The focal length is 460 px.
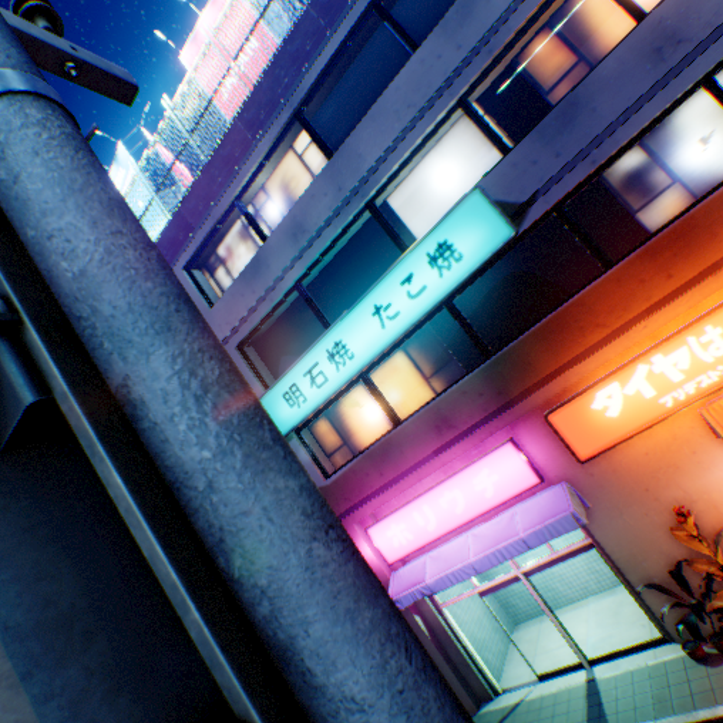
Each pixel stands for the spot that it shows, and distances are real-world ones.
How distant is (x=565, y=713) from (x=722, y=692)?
2.94m

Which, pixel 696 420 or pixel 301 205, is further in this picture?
pixel 301 205

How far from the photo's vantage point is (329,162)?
11179 mm

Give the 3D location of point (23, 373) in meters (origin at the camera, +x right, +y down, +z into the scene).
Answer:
(-0.69, 0.03, 0.90)

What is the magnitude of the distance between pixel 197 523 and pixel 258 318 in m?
12.3

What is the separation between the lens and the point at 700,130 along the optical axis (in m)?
8.63

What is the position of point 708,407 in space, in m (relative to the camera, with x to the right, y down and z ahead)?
(6.17, 0.86, 8.48)

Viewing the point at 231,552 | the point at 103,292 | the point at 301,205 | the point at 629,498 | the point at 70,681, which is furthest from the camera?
the point at 301,205

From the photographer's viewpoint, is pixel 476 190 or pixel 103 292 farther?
pixel 476 190

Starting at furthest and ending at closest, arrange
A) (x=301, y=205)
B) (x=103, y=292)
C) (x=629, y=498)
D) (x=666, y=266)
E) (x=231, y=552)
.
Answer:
(x=301, y=205) → (x=629, y=498) → (x=666, y=266) → (x=103, y=292) → (x=231, y=552)

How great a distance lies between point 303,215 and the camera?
11.6 metres

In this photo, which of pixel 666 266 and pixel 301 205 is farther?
pixel 301 205

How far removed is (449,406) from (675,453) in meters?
4.31

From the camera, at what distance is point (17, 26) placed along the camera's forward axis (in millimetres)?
1440

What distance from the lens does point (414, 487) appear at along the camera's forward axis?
11.6 metres

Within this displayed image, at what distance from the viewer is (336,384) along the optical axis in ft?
38.0

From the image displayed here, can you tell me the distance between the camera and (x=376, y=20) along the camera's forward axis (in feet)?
35.8

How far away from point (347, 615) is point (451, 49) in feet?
37.4

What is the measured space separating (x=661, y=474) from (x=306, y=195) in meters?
9.85

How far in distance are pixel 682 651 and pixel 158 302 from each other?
11.9 meters

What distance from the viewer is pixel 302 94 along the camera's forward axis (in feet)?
37.1

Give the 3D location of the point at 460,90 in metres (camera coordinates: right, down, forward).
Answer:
(1.95, -5.43, 9.73)

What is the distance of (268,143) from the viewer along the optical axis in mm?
11884
